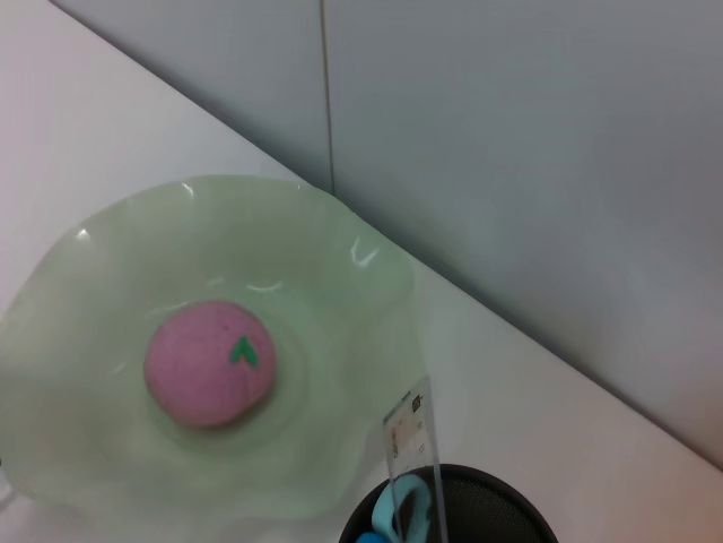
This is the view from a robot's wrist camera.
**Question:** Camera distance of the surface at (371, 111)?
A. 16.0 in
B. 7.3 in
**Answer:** A.

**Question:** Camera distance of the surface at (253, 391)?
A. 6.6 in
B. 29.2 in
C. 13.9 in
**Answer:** C.

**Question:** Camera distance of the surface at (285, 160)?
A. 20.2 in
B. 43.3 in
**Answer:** A.

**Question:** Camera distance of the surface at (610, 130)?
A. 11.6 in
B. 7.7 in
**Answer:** A.

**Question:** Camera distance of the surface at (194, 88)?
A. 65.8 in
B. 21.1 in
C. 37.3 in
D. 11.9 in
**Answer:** B.

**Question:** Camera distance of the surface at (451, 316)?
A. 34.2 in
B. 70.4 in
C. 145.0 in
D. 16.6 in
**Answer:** D.

